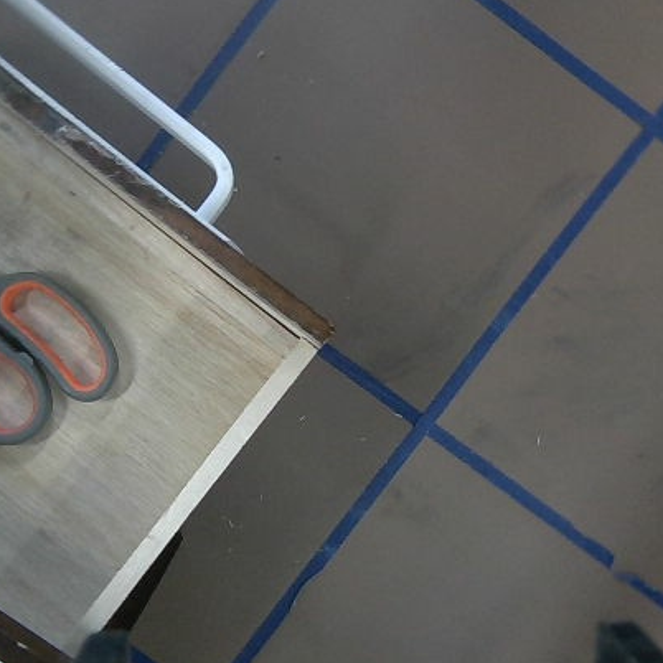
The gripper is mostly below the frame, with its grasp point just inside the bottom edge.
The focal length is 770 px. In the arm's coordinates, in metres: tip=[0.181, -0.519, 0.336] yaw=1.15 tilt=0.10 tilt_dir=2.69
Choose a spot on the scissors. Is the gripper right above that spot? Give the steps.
Scissors: at (17, 320)
Going straight down, the gripper lands at: (322, 454)
Gap right in the picture ~ -0.148 m
Gap up in the picture ~ 0.083 m
Picture right, in the arm's axes = (cos(yaw), sin(yaw)) = (cos(1.15), sin(1.15)) = (0.408, 0.913)
Picture up, in the arm's axes = (-sin(yaw), cos(yaw)) = (-0.913, 0.408)
Move = gap right * picture right + gap up * picture up = -0.148 * (0.408, 0.913) + 0.083 * (-0.913, 0.408) = (-0.136, -0.101) m
New position = tip + move = (0.181, -0.519) + (-0.136, -0.101) = (0.045, -0.620) m
Distance to move = sqrt((-0.136)**2 + (-0.101)**2) = 0.169 m
Lined up (within 0.02 m)? 0.169 >= 0.02, so no
